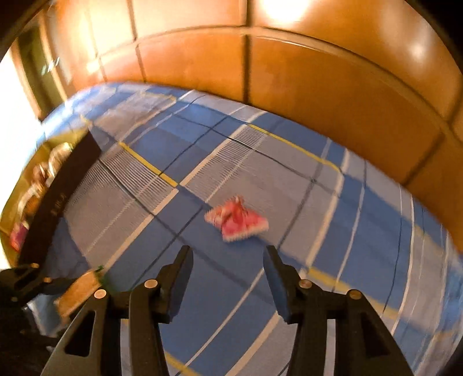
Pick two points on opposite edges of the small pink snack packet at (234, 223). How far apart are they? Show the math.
Physical span ≈ 3.8 cm
Endpoints: (221, 236), (250, 208)
Span in pixels = √((250 − 221)² + (236 − 208)²) = 40 px
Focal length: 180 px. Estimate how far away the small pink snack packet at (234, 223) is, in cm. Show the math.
Depth = focal length × physical span / span in pixels = 180 × 3.8 / 40 = 17.1 cm
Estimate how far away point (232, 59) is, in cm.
27.2
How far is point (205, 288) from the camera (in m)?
0.154
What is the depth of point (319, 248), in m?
0.170
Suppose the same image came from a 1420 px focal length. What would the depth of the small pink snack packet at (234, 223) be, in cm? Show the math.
Depth = focal length × physical span / span in pixels = 1420 × 3.8 / 40 = 134.9 cm
